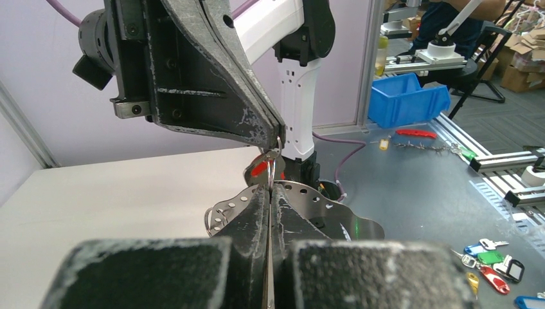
the blue bin, width
Round it. Spell it out.
Nine inches
I want to know how far the silver key near column 489, row 244 is from the camera. Round it. Spell it out.
Twenty-one inches
How far off is the red key tag near column 491, row 276 from whoever took this picture? Round it. Spell it out.
Nineteen inches
